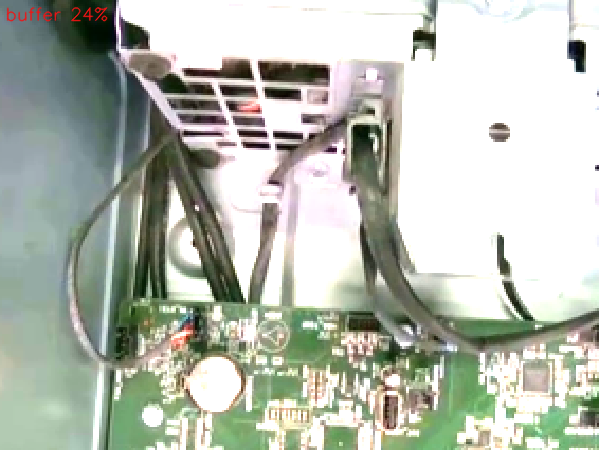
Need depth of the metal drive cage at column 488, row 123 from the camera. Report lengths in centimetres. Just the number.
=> 13.8
